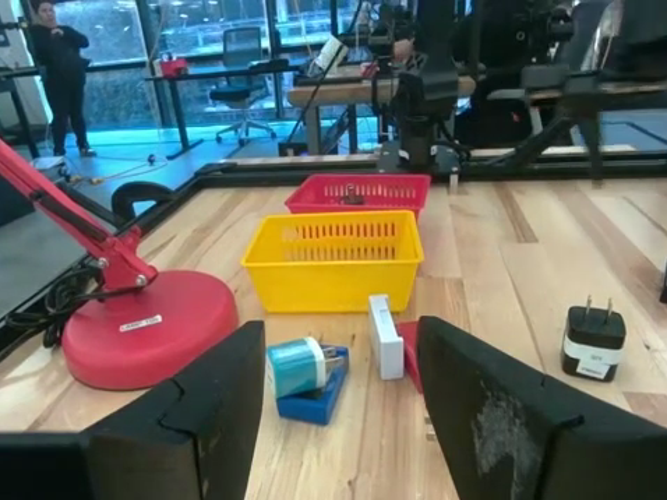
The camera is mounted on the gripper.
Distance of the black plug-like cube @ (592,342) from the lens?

Roughly 0.293 m.

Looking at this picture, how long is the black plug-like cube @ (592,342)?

About 0.048 m.

